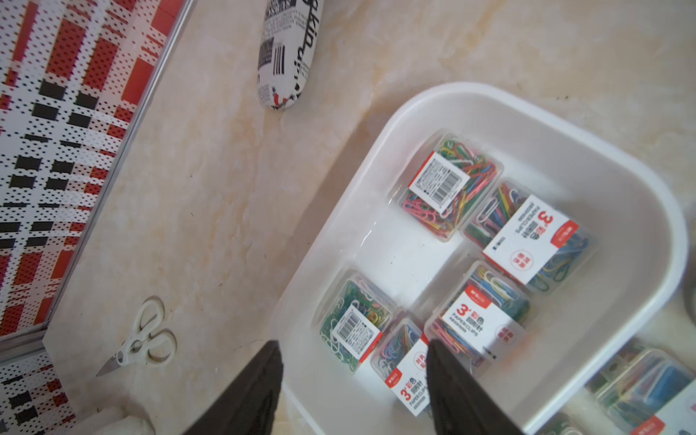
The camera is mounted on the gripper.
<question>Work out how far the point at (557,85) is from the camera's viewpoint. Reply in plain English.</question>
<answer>As far as I can tell, the point at (557,85) is 18.0 cm from the camera.</answer>
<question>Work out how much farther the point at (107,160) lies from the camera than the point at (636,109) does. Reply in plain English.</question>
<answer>In this image, the point at (107,160) is behind the point at (636,109) by roughly 25.1 cm.</answer>
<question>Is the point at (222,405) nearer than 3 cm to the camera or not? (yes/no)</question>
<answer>no</answer>
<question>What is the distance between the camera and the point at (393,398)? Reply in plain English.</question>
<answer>Looking through the camera, the point at (393,398) is about 22.1 cm away.</answer>
